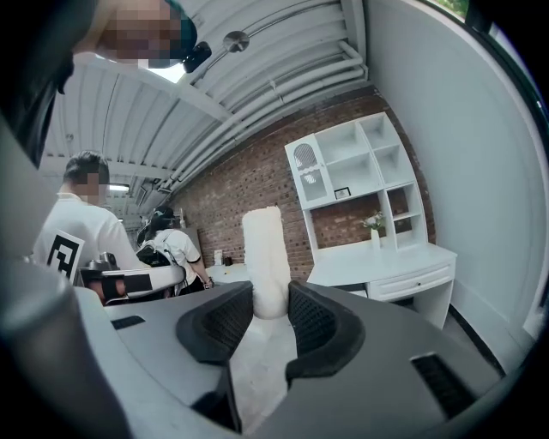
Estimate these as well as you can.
> Find the depth of the cylinder at x=265, y=258. (in m) Answer in JSON.
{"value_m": 0.10}
> Please report the distance between the lens and the white desk at x=386, y=256. (in m) Answer in JSON.
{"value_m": 0.78}
> What distance separates the point at x=233, y=253 from the camera? (in m) Answer in JSON.
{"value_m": 1.92}
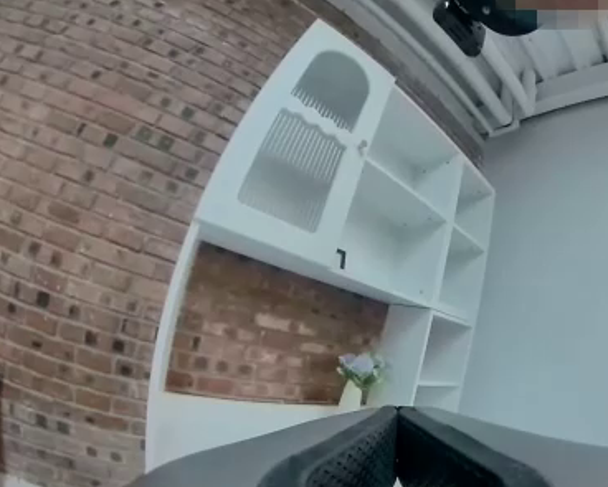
> Find the depth of the point at x=555, y=86. (in m) Answer in JSON.
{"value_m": 0.93}
> Please report the distance between the lens and the point at x=582, y=382. (in m) Answer in JSON.
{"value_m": 0.49}
> What distance separates the point at x=443, y=103 from the camera? (in m) Answer in JSON.
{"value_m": 1.34}
